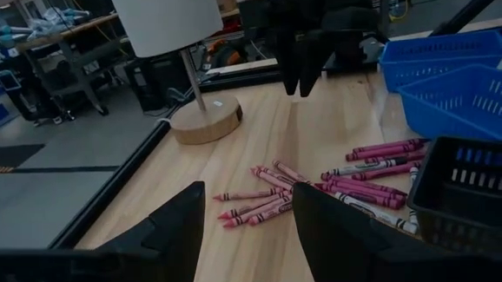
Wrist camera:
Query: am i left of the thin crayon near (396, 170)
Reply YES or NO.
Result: YES
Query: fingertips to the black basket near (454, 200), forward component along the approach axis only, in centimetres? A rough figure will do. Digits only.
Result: 15
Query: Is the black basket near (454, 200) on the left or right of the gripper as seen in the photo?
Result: right
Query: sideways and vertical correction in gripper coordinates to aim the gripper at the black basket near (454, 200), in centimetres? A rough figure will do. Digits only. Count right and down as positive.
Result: [22, 9]
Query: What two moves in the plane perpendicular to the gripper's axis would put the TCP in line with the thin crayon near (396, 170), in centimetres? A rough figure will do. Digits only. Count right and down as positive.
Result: [19, 8]
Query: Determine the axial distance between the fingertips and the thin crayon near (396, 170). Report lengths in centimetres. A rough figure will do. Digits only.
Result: 20
